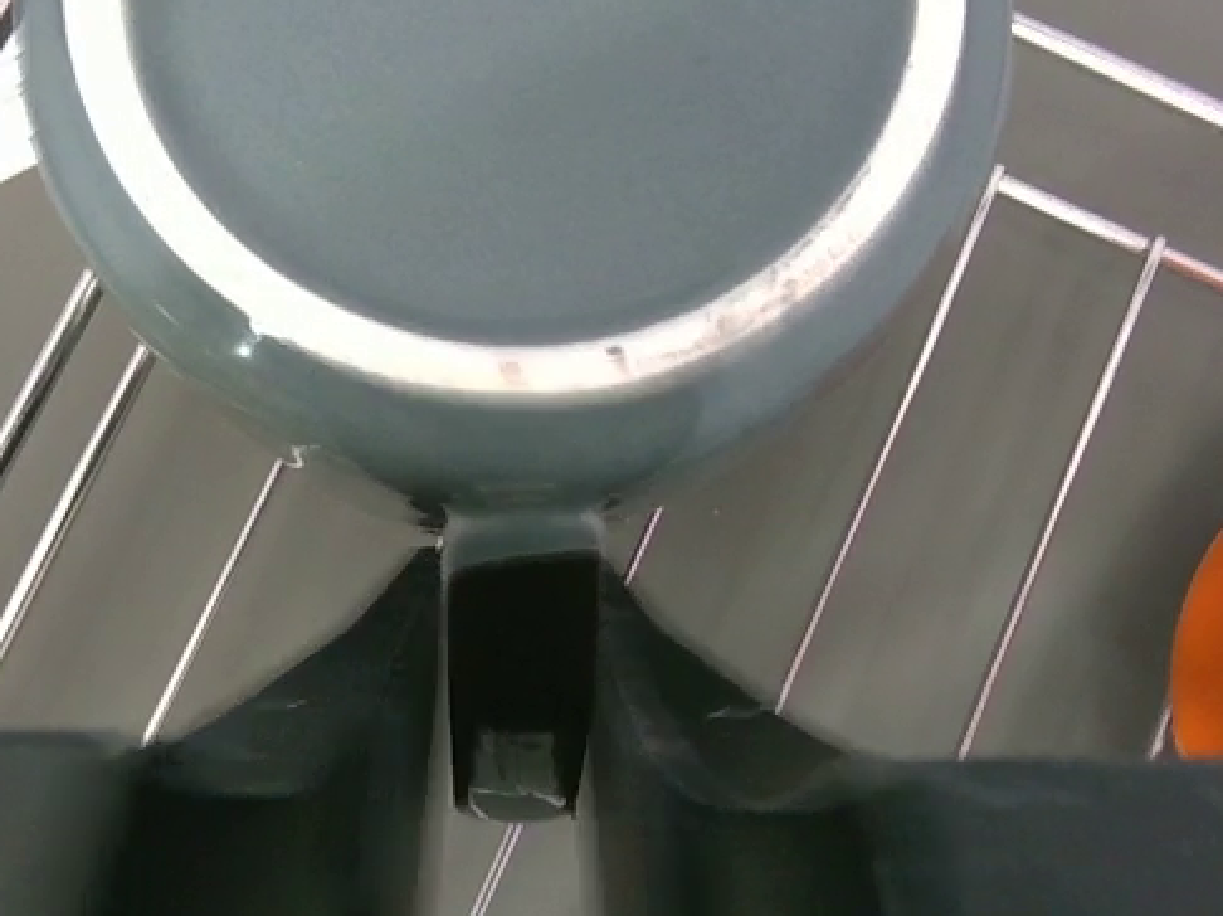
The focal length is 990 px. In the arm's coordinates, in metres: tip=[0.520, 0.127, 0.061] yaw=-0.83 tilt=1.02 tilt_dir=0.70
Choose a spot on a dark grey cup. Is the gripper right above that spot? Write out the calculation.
Dark grey cup: pixel (514, 91)
Going straight down, the gripper lands at: (507, 571)
Error right in the picture ≈ -0.004 m
Error up in the picture ≈ 0.037 m
Picture right, in the arm's axes = (cos(yaw), sin(yaw)) = (cos(-0.83), sin(-0.83)) = (0.675, -0.738)
Picture up, in the arm's axes = (-sin(yaw), cos(yaw)) = (0.738, 0.675)
Move = error right * picture right + error up * picture up = -0.004 * (0.675, -0.738) + 0.037 * (0.738, 0.675) = (0.025, 0.028) m
Target = tip + move = (0.520, 0.127) + (0.025, 0.028) = (0.545, 0.155) m
Distance to move = sqrt(0.025^2 + 0.028^2) = 0.038 m
Lined up (within 0.02 m)? 0.038 >= 0.02, so no
